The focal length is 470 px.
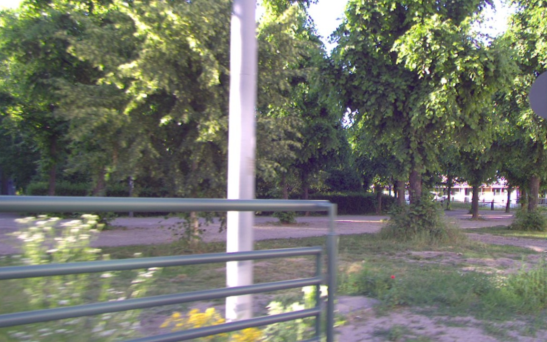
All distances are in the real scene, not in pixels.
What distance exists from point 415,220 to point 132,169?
8.10m

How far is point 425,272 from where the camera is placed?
24.0 ft

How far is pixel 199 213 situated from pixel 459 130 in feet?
27.9

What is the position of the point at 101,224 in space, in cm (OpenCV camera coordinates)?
(-528, 163, 1519)

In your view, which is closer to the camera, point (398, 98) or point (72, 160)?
point (72, 160)

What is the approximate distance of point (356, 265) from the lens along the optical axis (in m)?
8.17

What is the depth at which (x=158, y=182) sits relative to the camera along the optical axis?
9989 mm

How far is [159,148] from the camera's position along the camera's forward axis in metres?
9.88

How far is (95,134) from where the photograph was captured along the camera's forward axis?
923cm

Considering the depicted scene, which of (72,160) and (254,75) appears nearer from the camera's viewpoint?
(254,75)

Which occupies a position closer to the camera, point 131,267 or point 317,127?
point 131,267

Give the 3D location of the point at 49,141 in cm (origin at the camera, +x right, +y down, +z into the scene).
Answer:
(-956, -116, 2156)

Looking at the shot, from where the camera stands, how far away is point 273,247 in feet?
35.5

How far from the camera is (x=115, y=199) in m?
2.07

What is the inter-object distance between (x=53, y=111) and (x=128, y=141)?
140 centimetres

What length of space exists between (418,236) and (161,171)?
676 centimetres

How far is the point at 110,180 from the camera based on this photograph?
33.3 ft

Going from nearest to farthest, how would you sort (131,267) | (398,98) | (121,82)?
(131,267)
(121,82)
(398,98)

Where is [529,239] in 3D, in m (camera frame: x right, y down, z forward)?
(8.19, 2.11, 14.30)

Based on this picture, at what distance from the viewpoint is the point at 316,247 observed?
34.6 ft

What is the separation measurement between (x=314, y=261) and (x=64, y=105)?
542 cm

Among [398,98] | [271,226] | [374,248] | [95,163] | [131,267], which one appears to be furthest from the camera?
[271,226]

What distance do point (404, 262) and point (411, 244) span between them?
307 centimetres
